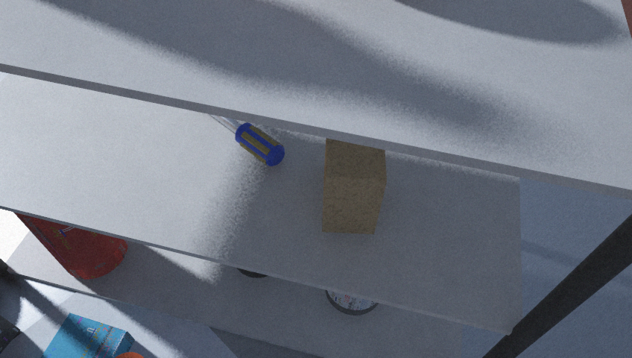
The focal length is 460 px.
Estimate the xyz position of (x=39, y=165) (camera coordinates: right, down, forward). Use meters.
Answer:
(-0.243, -0.011, 0.401)

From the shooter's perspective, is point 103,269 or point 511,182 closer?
point 511,182

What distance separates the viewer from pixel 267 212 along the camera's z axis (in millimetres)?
376

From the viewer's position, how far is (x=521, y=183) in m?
0.619

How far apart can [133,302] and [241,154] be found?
22.2 cm

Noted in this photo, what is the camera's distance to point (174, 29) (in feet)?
0.823

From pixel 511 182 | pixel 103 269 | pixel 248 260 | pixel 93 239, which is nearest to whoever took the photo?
pixel 248 260

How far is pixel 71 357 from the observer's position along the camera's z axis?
0.440m

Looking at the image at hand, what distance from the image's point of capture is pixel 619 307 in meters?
0.514

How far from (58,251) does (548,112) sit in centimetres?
45.2

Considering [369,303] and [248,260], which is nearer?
[248,260]

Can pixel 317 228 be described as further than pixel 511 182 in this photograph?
No

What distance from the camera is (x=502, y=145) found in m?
0.204

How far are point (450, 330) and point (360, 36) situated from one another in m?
0.358

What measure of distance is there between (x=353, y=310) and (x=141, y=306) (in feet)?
0.755

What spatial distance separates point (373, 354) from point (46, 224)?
34.0cm

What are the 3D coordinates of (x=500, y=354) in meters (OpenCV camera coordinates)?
(0.138, 0.131, 0.341)

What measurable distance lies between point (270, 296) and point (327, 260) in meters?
0.180

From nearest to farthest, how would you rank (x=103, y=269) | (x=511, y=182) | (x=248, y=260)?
(x=248, y=260) < (x=511, y=182) < (x=103, y=269)

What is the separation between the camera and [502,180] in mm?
403

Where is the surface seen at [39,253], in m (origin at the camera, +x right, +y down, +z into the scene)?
(-0.321, 0.087, 0.531)

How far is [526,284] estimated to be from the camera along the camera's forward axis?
529 mm

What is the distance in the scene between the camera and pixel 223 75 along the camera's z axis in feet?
0.749
